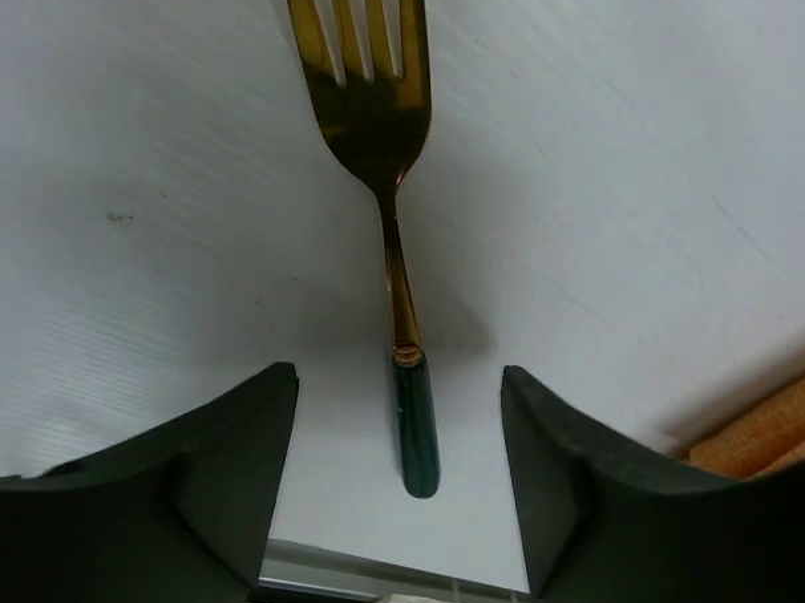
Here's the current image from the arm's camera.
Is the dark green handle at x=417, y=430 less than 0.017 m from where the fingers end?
no

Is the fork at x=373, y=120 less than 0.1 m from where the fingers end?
yes

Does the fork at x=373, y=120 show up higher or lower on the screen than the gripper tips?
higher

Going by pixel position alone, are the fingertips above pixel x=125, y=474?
yes

